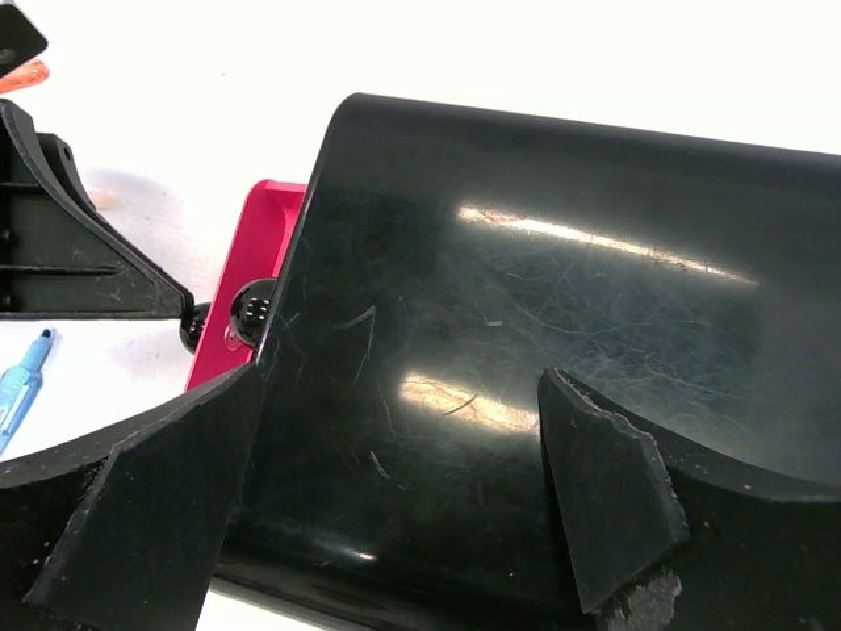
What's the distance from the claw tips to the light-blue translucent marker? Answer in a sentence.
Answer:
The distance separating the light-blue translucent marker from the fingertips is 356 mm.
